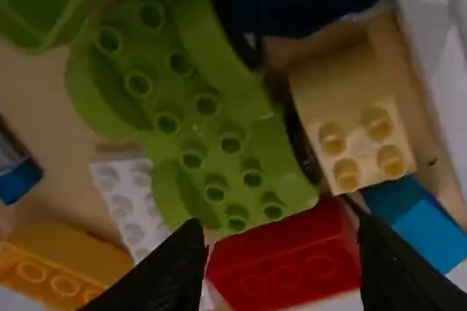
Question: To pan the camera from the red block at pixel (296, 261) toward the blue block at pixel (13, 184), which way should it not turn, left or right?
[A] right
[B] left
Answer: A

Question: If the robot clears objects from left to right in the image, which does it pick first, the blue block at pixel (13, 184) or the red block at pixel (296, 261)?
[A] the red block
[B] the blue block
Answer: B

